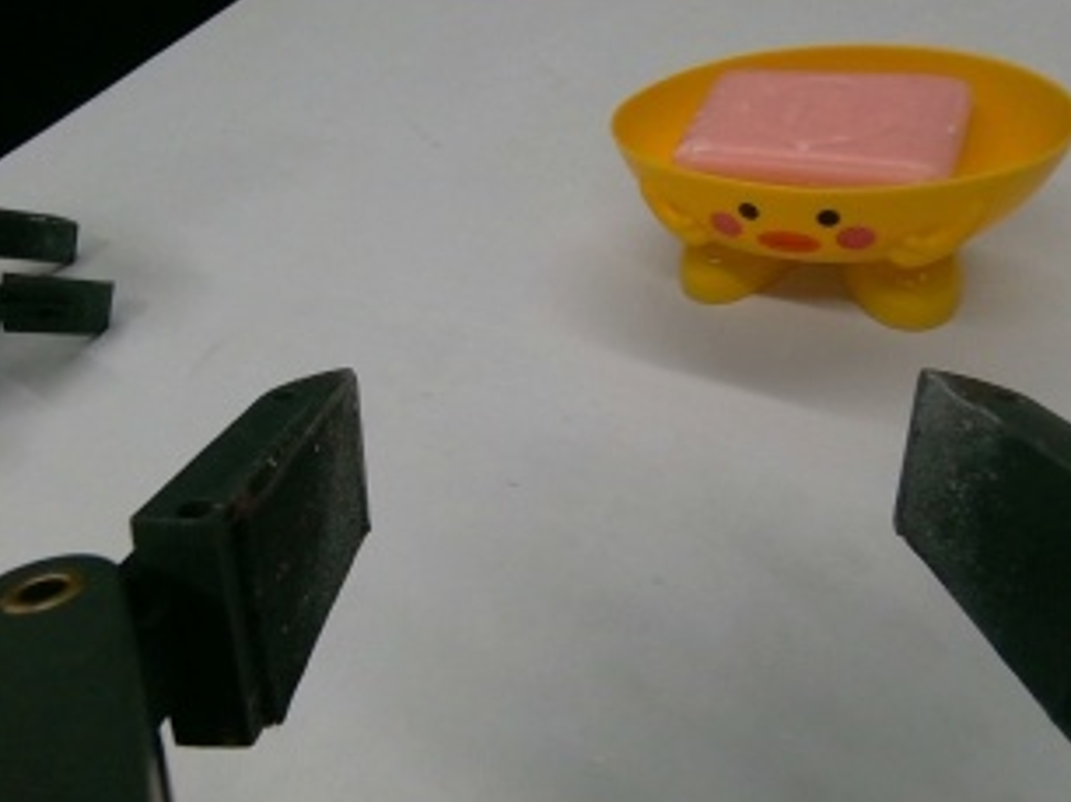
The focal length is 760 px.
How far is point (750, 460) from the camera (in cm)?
21.1
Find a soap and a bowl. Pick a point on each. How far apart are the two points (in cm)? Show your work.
Soap: pixel (827, 124), depth ≈ 21.2 cm
Bowl: pixel (852, 194), depth ≈ 18.9 cm
Gap across the image ≈ 2.5 cm
Depth gap = 21.2 − 18.9 = 2.3 cm
Distance = √(gap across the image² + depth gap²) = √(2.5² + 2.3²) = 3.4 cm
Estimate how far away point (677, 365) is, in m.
0.241
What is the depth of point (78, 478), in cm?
27.5
